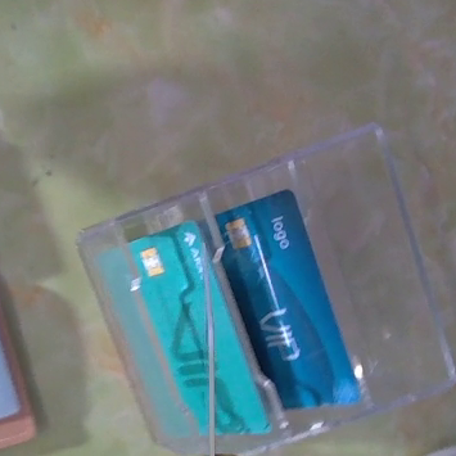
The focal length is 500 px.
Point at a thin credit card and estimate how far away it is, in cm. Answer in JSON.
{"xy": [188, 323], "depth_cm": 20.0}
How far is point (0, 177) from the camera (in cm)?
21.5
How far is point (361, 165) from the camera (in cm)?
24.4
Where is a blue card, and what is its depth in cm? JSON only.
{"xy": [289, 297], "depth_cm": 19.1}
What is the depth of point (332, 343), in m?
0.188
